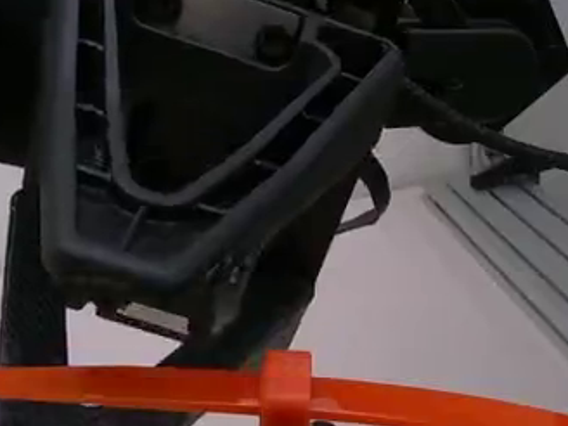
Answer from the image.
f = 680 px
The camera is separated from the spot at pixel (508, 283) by 72 cm.
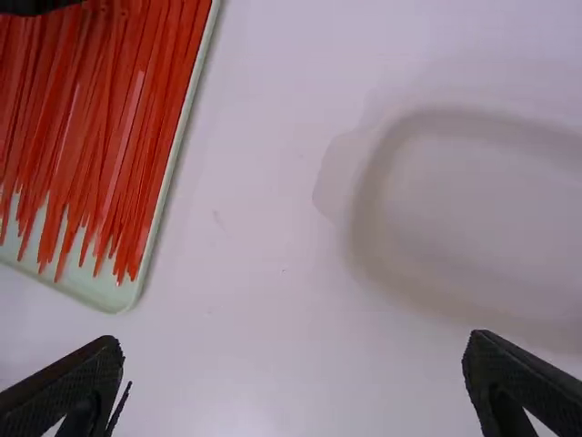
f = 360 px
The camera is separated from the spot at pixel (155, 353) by 33 cm.
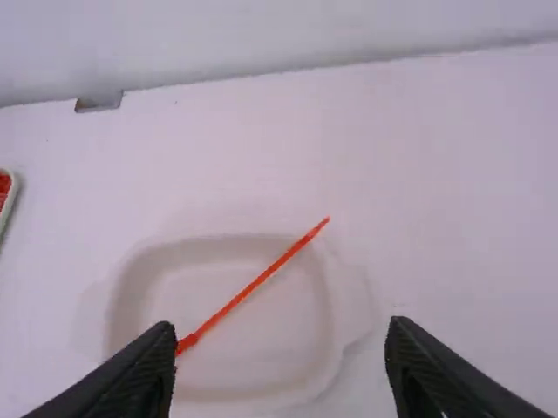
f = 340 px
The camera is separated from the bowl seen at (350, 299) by 28 cm.
